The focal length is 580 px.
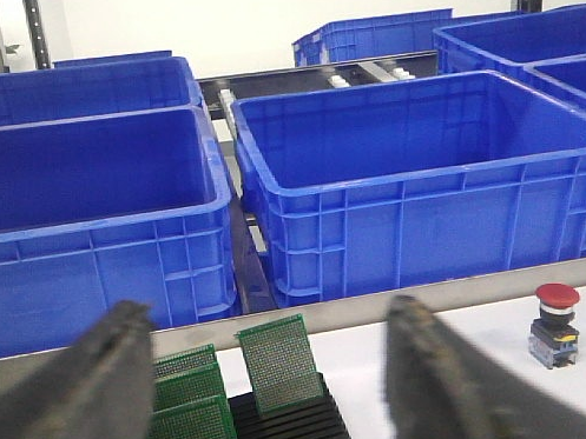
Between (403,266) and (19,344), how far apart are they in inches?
17.10

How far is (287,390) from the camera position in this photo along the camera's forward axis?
51.5cm

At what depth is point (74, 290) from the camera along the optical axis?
1.944 ft

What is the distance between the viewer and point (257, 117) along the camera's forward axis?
2.827 feet

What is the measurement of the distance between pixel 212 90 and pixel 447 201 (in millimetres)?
962

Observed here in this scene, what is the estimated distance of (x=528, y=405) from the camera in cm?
8.1

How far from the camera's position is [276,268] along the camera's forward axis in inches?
26.62

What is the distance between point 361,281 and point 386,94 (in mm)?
348

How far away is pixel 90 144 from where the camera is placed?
82.7 cm

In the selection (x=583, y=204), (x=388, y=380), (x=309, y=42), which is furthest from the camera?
(x=309, y=42)

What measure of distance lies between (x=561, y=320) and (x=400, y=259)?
0.172 metres

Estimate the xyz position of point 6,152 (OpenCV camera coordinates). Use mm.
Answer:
(-408, -96, 804)

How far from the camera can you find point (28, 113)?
107.1 cm

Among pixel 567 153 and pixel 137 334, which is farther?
pixel 567 153

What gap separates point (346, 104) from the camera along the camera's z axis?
34.92 inches

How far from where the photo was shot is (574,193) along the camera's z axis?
0.685 m

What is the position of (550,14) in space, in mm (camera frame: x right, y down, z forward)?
(535, -429, 1238)

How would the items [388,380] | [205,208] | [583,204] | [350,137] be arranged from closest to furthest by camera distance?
[388,380] < [205,208] < [583,204] < [350,137]

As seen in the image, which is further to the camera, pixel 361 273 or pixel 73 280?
pixel 361 273

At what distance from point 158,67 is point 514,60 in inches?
29.25

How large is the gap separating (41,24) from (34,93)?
1.177 m

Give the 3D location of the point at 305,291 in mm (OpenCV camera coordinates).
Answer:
(15, 82, 664)
